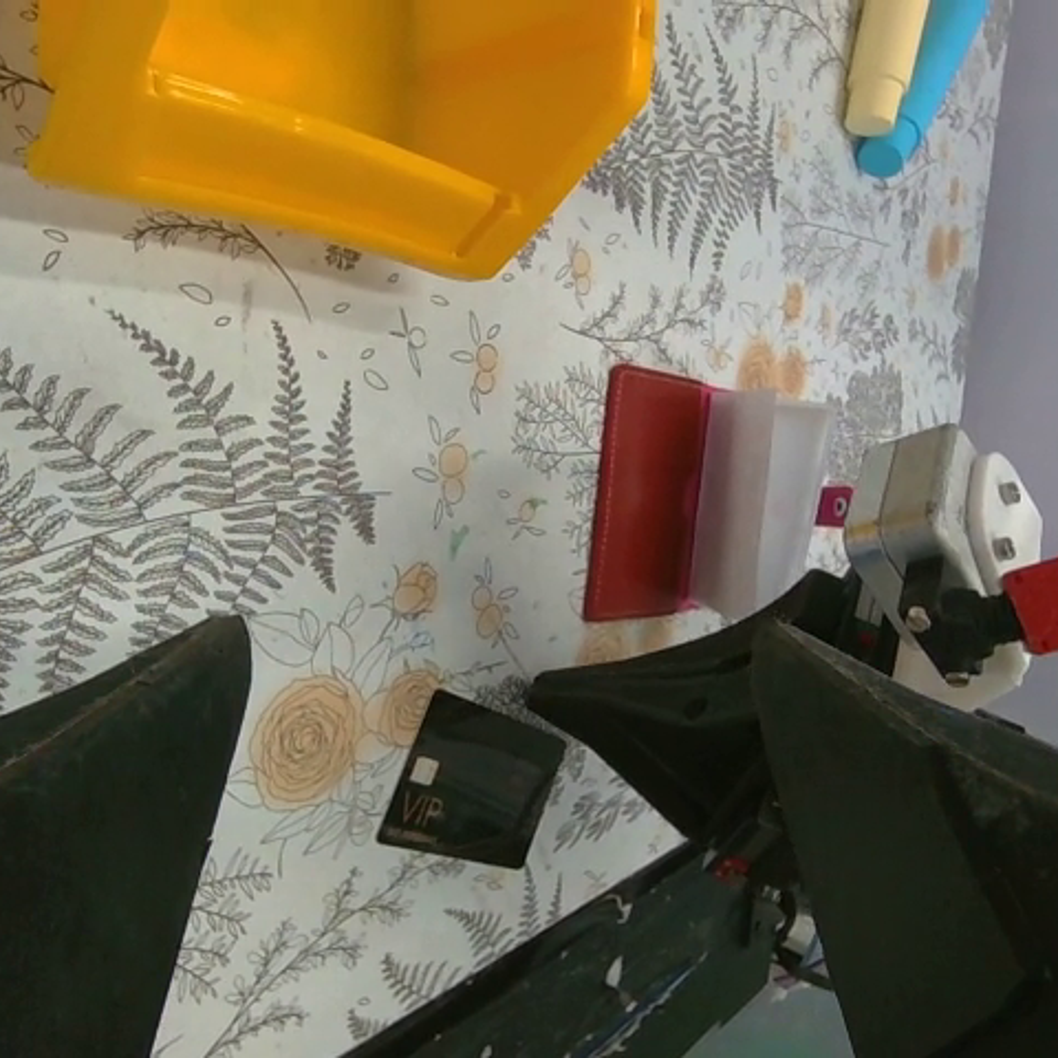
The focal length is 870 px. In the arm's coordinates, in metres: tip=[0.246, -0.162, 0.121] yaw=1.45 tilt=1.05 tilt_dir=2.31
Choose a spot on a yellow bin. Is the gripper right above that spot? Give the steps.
Yellow bin: pixel (411, 131)
Spot straight below the gripper: (182, 561)
Gap right in the image ≈ 0.070 m
Gap up in the image ≈ 0.116 m
Image right, in the arm's axes = (cos(yaw), sin(yaw)) = (cos(1.45), sin(1.45)) = (0.121, 0.993)
Image up, in the arm's axes = (-sin(yaw), cos(yaw)) = (-0.993, 0.121)
Move = gap right × image right + gap up × image up = 0.070 × (0.121, 0.993) + 0.116 × (-0.993, 0.121) = (-0.107, 0.084) m
Target = tip + move = (0.246, -0.162) + (-0.107, 0.084) = (0.139, -0.078) m
Distance to move = √((-0.107)² + 0.084²) = 0.136 m
Lined up (within 0.02 m)? 0.136 ≥ 0.02, so no
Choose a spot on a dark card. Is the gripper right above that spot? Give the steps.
Dark card: pixel (479, 770)
Spot straight below the gripper: (182, 561)
Gap right in the image ≈ 0.112 m
Gap up in the image ≈ -0.092 m
Image right, in the arm's axes = (cos(yaw), sin(yaw)) = (cos(1.45), sin(1.45)) = (0.121, 0.993)
Image up, in the arm's axes = (-sin(yaw), cos(yaw)) = (-0.993, 0.121)
Move = gap right × image right + gap up × image up = 0.112 × (0.121, 0.993) + (-0.092) × (-0.993, 0.121) = (0.105, 0.100) m
Target = tip + move = (0.246, -0.162) + (0.105, 0.100) = (0.351, -0.062) m
Distance to move = √(0.105² + 0.100²) = 0.145 m
Lined up (within 0.02 m)? 0.145 ≥ 0.02, so no
